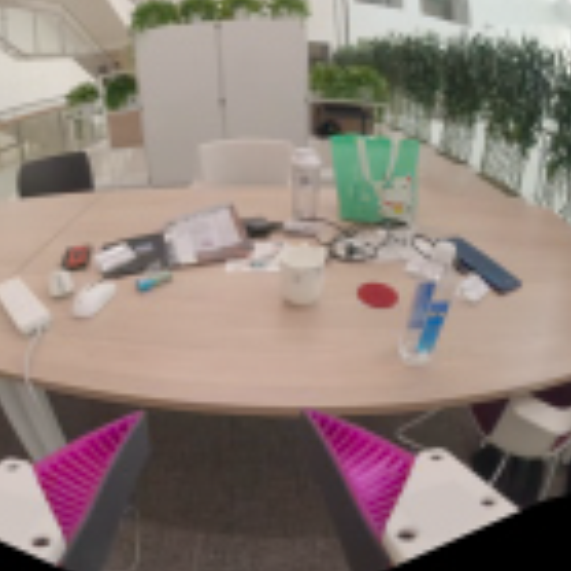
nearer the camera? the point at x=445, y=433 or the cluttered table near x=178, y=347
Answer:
cluttered table near x=178, y=347
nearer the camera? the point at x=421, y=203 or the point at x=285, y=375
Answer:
point at x=285, y=375
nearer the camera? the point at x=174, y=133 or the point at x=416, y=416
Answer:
point at x=416, y=416
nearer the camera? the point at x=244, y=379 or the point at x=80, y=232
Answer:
point at x=244, y=379
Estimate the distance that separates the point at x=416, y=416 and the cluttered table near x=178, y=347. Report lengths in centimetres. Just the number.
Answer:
110.0
